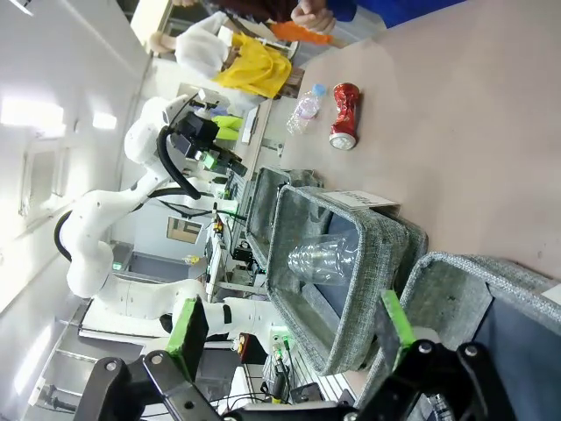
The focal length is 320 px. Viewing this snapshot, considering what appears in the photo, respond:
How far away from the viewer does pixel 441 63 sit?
1.231 ft

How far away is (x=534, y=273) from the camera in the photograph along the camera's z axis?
0.707 feet

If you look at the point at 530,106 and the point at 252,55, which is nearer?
the point at 530,106

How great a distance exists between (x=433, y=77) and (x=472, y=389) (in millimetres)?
430

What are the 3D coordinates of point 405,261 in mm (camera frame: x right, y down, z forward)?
(150, 55, 366)

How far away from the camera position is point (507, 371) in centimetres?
21.1

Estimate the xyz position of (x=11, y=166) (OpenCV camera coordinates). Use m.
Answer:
(-2.056, -0.386, 1.786)

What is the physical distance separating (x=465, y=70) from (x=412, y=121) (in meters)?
0.117

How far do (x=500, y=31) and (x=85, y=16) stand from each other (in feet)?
11.341

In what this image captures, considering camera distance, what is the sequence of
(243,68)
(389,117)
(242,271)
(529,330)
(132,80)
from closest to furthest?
(529,330) < (389,117) < (243,68) < (242,271) < (132,80)

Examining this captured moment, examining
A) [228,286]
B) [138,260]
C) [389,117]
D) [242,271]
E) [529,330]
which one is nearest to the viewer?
[529,330]

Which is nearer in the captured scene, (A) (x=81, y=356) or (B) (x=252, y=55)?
(B) (x=252, y=55)

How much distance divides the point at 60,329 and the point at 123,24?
3942mm

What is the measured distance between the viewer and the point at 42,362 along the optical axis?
2.450m

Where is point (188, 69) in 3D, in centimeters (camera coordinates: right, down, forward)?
(-69.4, -110.1, 214.7)

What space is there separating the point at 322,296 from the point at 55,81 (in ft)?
9.796

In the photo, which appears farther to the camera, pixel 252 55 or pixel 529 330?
pixel 252 55

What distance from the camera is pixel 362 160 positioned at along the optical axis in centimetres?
55.4

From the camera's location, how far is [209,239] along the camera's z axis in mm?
2879

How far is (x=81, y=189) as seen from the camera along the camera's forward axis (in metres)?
3.359

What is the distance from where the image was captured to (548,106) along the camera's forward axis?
216 millimetres

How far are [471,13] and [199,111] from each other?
0.544m

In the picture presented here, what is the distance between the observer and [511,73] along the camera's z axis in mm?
260
